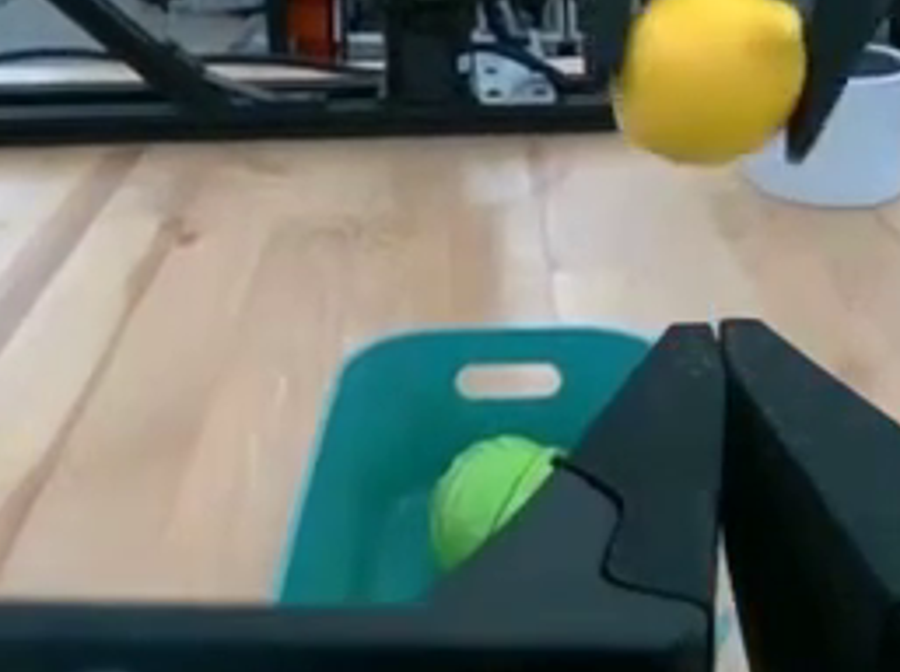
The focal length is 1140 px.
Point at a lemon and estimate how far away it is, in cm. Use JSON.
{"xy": [709, 85], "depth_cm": 25.1}
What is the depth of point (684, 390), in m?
0.09
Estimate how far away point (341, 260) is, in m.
0.54
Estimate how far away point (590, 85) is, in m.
0.76
